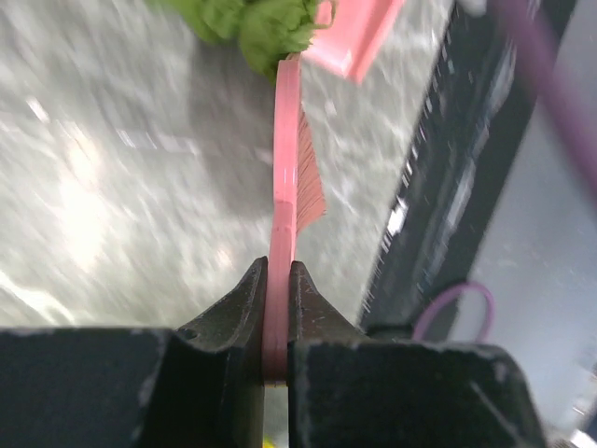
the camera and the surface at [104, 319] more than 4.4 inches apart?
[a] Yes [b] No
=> a
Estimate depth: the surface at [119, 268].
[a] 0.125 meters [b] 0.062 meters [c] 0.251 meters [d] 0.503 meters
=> c
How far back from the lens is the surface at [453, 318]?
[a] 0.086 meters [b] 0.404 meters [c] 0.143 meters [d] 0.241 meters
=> b
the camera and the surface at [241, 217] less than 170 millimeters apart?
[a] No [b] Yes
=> a
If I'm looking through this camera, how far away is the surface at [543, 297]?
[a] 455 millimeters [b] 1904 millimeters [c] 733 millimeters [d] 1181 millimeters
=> a
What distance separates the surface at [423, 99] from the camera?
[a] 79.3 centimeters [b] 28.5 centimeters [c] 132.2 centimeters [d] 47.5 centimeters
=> b
